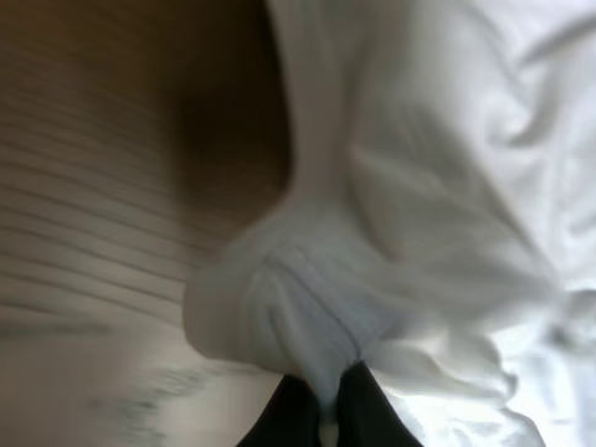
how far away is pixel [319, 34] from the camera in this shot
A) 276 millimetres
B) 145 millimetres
B)
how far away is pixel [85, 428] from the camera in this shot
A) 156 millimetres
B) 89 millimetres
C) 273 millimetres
A)
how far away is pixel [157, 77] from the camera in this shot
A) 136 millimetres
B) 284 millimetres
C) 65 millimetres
A)
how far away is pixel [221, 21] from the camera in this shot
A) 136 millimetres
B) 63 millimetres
A)
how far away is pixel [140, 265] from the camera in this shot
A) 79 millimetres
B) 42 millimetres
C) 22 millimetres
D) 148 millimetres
D)
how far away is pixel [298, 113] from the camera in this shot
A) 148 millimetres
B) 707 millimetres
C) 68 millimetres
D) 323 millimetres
A)
